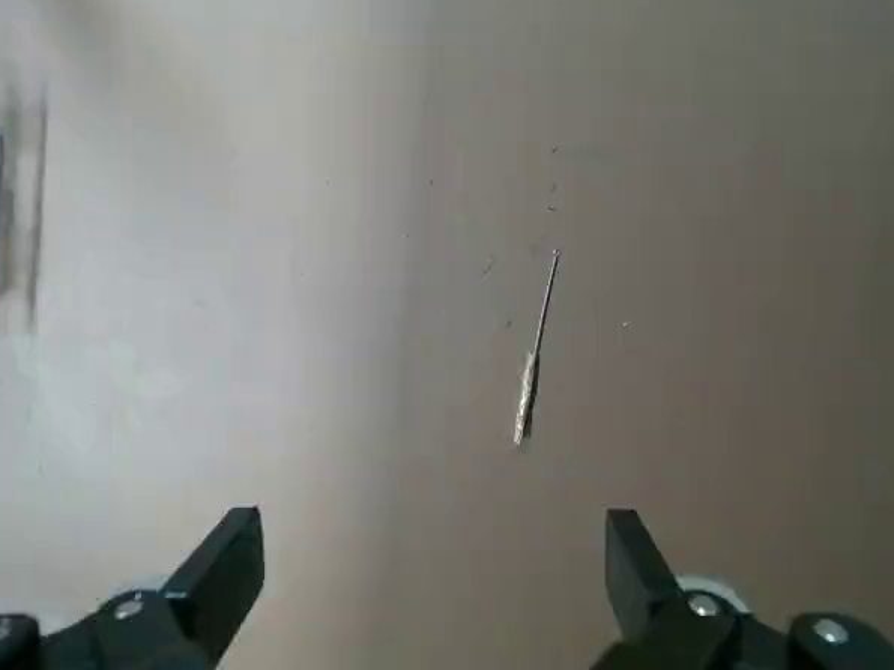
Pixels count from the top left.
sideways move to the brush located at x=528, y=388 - 0.064 metres right
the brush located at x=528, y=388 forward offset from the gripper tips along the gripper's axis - 0.422 metres
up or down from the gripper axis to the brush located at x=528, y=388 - down
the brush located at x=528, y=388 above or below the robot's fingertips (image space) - above
